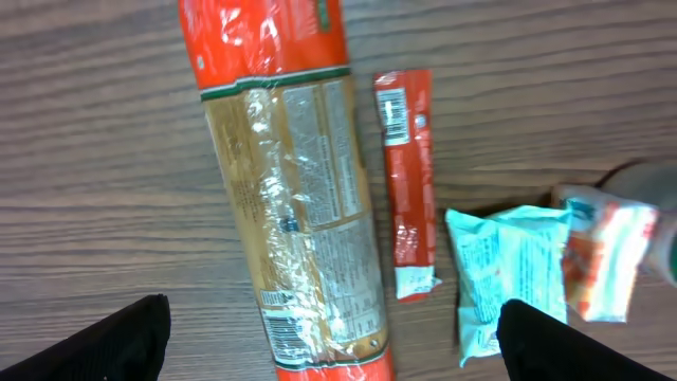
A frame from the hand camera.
required jaw opening for the small barcode label seen at (391, 98) = 1.6 centimeters.
length of the small barcode label seen at (391, 98) = 3.2 centimeters.
